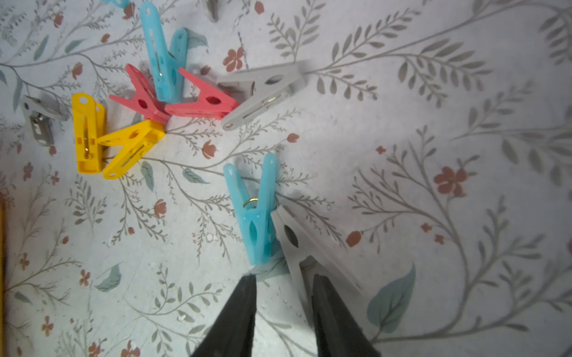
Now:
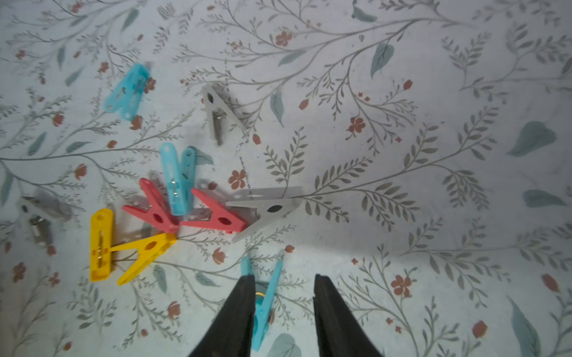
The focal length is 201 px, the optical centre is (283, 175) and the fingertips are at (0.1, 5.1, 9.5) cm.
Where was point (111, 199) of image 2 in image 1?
[103, 96]
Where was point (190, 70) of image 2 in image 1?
out of view
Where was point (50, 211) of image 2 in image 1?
[49, 109]
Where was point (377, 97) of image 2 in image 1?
out of view
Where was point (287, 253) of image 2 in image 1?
[289, 143]
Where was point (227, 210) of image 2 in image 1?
[218, 89]
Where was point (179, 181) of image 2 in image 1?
[164, 56]
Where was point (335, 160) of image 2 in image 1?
[364, 18]
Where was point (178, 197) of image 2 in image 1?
[163, 77]
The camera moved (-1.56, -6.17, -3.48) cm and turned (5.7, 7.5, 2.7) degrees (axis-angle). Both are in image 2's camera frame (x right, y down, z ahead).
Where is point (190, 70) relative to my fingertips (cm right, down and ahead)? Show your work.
Same point in image 1: out of view, so can't triangulate
Depth: about 20.6 cm
Right of the camera: about -9.6 cm
Down from the camera: about -10.0 cm
Offset = (right, down, depth) - fingertips = (-9.6, -10.0, 20.6) - (0.1, 5.1, 9.5) = (-9.7, -15.1, 11.1) cm
Between the fingers? no
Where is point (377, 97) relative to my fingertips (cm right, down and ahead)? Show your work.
Same point in image 1: out of view, so can't triangulate
Depth: about 16.5 cm
Right of the camera: about 7.8 cm
Down from the camera: about -6.0 cm
Offset = (right, down, depth) - fingertips = (7.8, -6.0, 16.5) - (0.1, 5.1, 9.5) = (7.7, -11.1, 7.0) cm
Between the fingers? no
